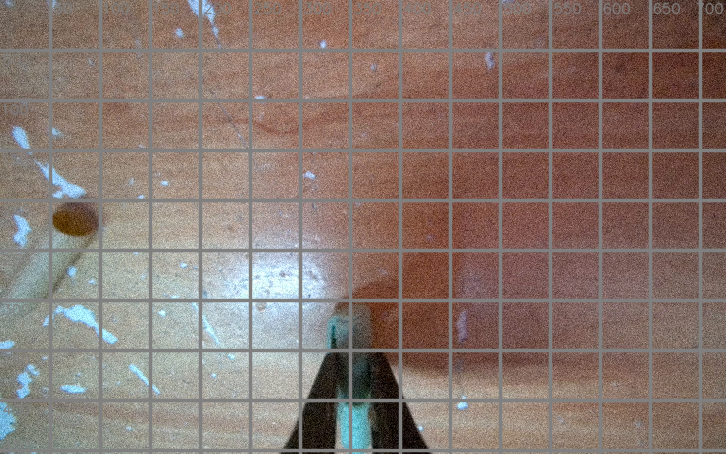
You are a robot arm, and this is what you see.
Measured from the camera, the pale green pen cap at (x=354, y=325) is 8.9 cm away.
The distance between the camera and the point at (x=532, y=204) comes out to 8.0 cm.
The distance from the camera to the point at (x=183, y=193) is 9.5 cm.
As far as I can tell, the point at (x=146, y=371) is 12.2 cm from the camera.
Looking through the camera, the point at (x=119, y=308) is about 11.4 cm away.
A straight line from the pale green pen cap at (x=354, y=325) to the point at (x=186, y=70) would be 9.8 cm long.
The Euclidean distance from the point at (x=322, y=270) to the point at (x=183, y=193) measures 5.8 cm.
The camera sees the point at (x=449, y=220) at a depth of 8.4 cm.
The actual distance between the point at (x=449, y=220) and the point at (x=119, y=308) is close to 14.5 cm.
